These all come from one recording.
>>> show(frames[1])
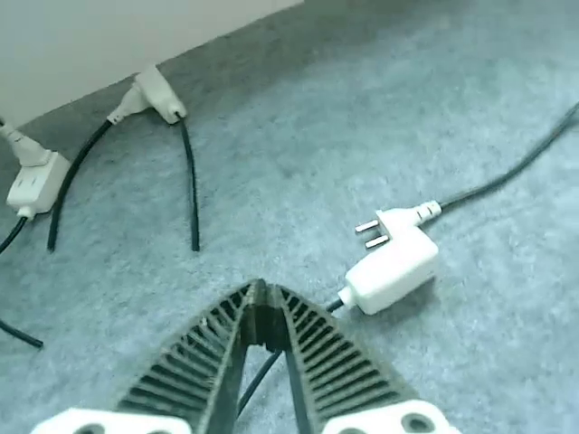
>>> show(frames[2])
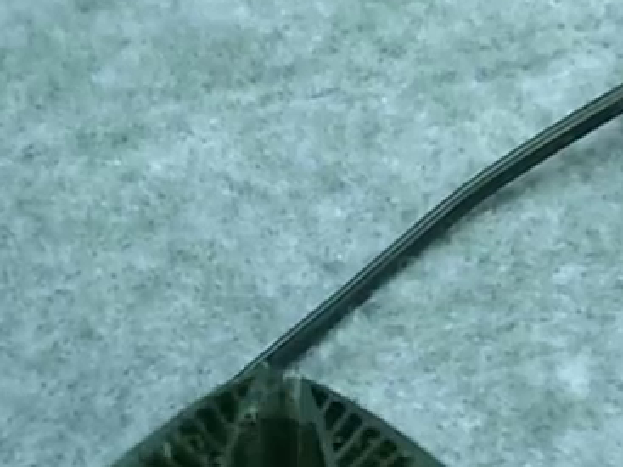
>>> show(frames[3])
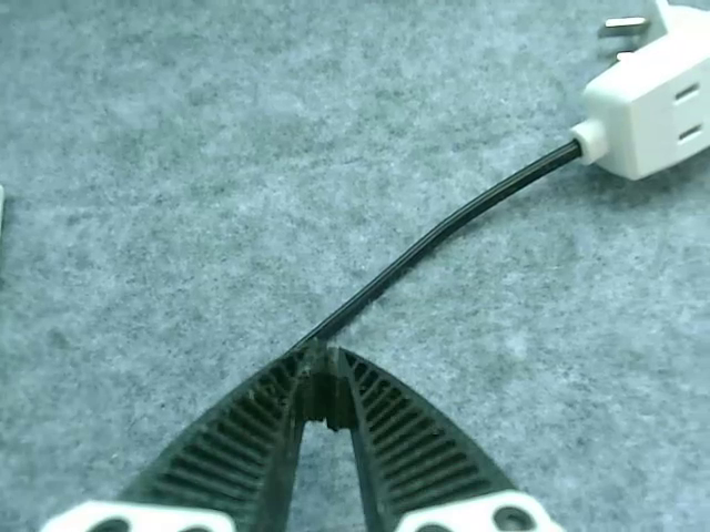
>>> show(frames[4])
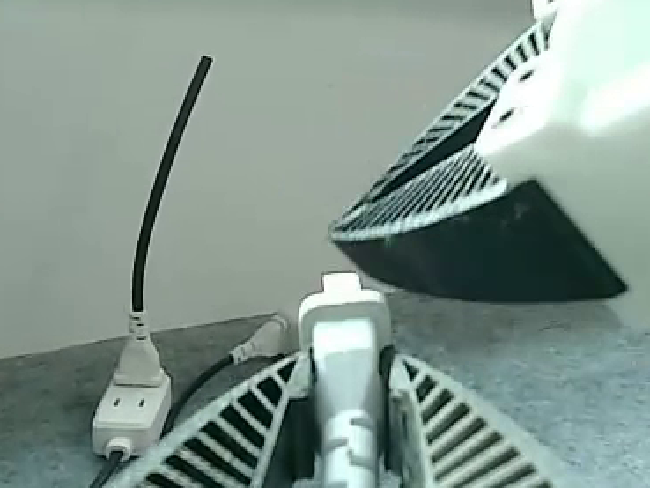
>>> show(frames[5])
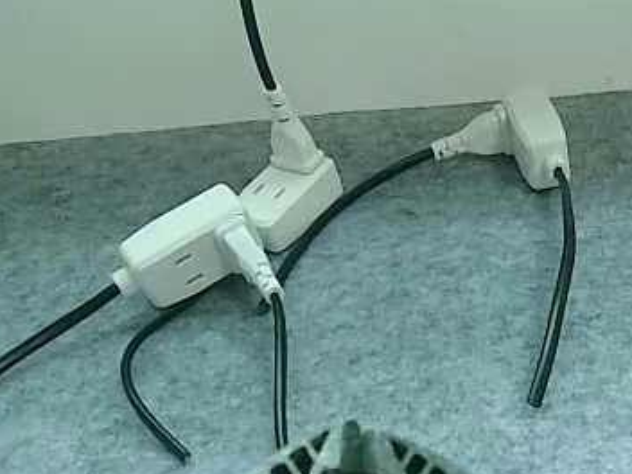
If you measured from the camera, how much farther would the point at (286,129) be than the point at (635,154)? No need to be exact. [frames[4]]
402mm

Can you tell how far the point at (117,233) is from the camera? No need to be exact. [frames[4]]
474mm

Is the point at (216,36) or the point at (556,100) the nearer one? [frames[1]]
The point at (556,100)

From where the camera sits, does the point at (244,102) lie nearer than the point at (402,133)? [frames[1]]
No

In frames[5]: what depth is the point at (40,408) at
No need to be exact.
303mm

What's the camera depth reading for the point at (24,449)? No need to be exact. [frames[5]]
287mm

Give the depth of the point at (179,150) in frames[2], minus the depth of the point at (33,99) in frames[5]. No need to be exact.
-315mm

